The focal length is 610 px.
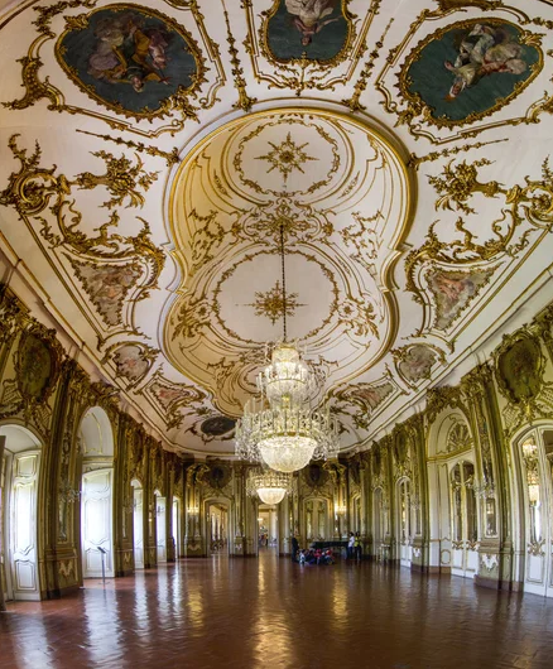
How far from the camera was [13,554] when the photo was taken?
1267cm

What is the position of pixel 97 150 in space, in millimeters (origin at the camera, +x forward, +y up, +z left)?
(8971, 2720, 2642)

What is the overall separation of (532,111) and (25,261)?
26.7ft

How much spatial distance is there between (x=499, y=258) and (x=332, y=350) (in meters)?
8.12

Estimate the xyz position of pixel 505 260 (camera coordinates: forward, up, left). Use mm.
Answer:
(11129, 1371, -4251)

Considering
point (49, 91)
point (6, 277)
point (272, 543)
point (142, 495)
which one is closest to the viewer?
point (49, 91)

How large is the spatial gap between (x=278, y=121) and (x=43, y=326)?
233 inches

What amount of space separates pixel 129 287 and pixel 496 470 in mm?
9058

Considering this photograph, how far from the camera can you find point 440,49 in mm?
7402

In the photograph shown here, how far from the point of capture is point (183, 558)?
92.5ft

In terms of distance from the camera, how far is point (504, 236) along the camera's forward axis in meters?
10.5

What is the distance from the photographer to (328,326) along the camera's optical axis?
17408 mm

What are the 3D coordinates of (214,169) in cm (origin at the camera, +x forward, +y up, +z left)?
(1092, 298, 113)

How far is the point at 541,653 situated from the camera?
6.29 metres

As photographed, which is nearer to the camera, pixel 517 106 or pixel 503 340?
pixel 517 106

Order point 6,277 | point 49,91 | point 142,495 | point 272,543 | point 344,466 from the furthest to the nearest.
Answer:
point 272,543 → point 344,466 → point 142,495 → point 6,277 → point 49,91

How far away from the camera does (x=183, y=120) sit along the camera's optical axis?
8670 millimetres

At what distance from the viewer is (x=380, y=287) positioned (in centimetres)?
1341

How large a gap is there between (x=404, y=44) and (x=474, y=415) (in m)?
9.94

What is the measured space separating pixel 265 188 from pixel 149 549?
15.2 meters

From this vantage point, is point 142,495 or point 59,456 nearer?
point 59,456

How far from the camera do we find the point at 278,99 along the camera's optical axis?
28.3 feet

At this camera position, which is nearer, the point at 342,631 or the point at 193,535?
the point at 342,631
